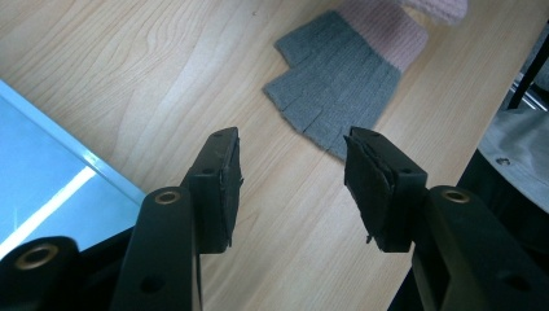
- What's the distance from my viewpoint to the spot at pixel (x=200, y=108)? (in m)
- I'd say 0.223 m.
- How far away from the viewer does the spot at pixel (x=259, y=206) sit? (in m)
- 0.216 m.
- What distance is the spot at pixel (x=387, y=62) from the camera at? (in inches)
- Estimated at 10.2 in.
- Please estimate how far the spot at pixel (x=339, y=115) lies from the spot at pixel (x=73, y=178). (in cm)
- Approximately 20.7 cm.
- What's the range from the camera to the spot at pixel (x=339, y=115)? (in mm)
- About 235 mm.
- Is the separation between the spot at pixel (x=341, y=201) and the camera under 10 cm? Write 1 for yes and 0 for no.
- 0
